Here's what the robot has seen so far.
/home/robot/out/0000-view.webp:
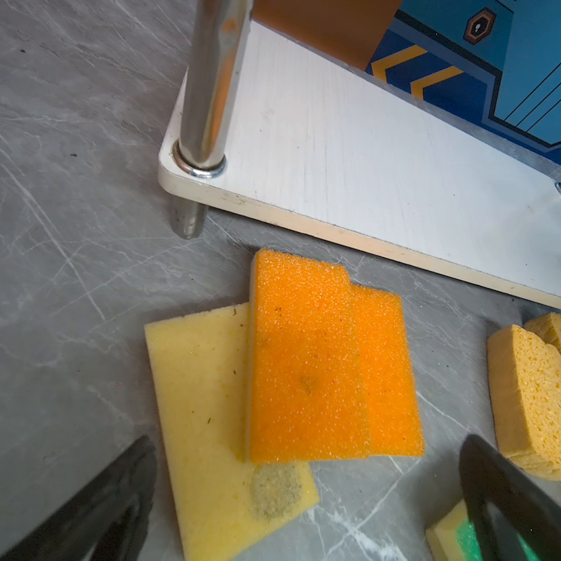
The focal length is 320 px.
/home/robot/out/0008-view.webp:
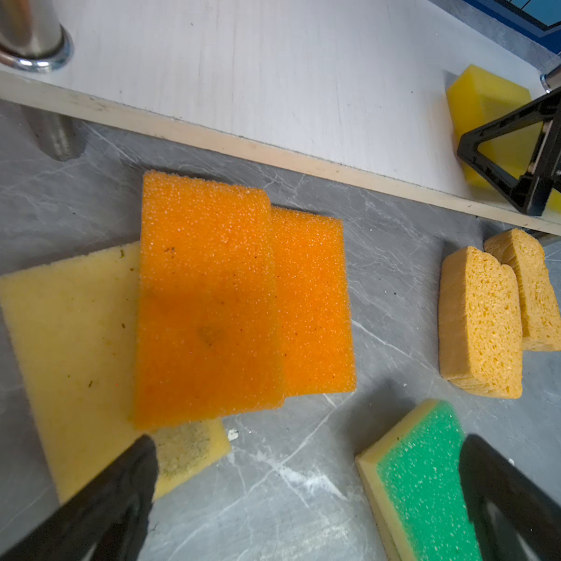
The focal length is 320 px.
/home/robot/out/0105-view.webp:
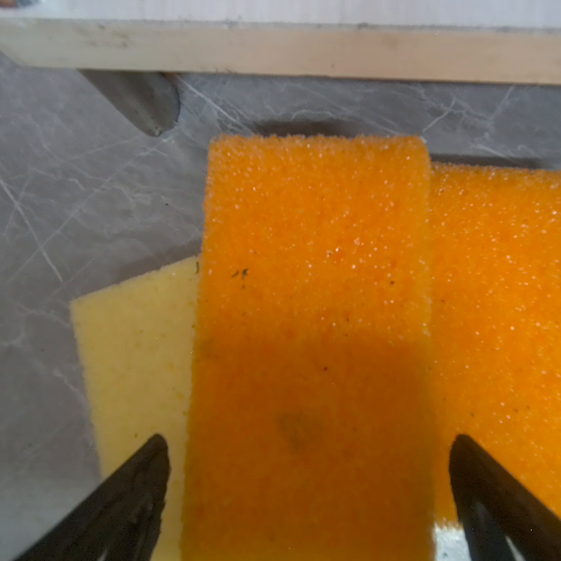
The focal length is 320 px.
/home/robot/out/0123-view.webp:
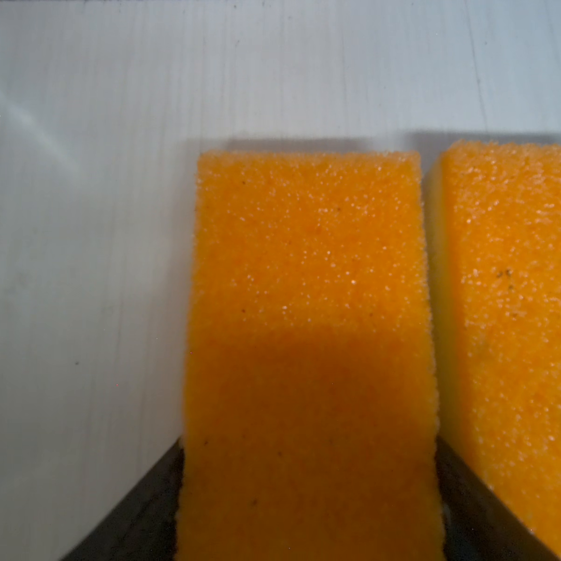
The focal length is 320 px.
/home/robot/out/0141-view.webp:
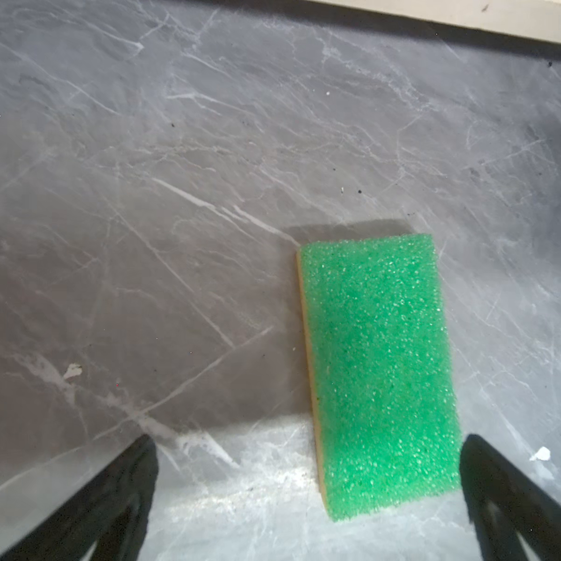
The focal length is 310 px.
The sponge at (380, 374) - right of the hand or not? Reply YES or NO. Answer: YES.
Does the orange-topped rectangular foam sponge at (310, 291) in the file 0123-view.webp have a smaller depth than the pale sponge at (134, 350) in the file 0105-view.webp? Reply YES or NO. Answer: YES.
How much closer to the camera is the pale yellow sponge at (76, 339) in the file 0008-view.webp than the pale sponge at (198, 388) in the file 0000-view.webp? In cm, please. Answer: 2.5
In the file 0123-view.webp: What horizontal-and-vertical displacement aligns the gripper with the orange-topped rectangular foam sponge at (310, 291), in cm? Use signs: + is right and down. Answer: 0.1, -4.3
